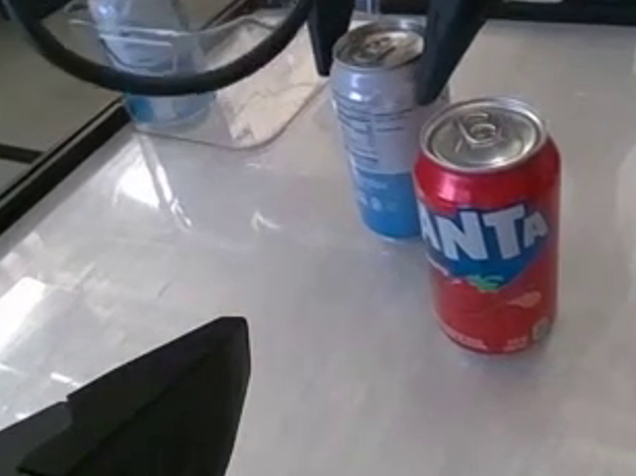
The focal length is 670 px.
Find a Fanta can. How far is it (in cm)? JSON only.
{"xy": [487, 228], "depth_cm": 28.0}
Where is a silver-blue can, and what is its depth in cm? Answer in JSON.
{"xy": [380, 135], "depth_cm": 37.4}
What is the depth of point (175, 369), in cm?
8.3
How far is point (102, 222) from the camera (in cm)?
48.0
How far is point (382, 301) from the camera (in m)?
0.39
